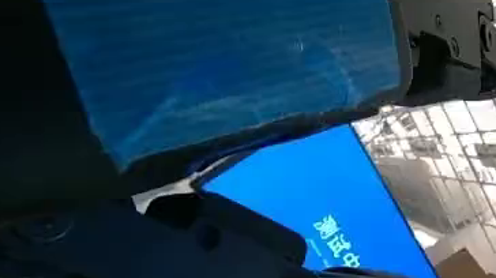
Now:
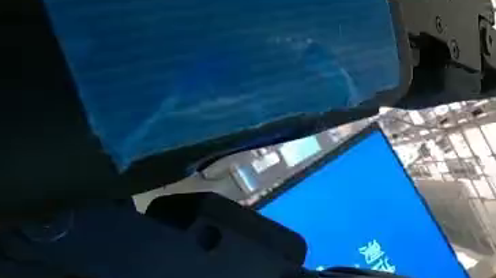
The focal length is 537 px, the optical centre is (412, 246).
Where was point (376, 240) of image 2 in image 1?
[332, 216]
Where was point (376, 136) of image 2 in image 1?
hidden
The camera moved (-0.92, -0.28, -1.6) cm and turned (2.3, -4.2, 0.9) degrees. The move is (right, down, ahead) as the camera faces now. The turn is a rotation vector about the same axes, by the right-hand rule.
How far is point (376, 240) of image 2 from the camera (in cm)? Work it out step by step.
Same point in image 1: (332, 216)
Lens distortion: small
Corrected for the turn = (332, 216) rotated by (-2.3, 4.2, -0.9) degrees = (372, 239)
Parallax in x = 372 - 376 = -4 px, too small to triangulate
Estimated depth ≈ 105.3 cm
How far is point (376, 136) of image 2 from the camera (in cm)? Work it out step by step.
Same point in image 1: hidden, so can't triangulate
Estimated depth ≈ 103.9 cm
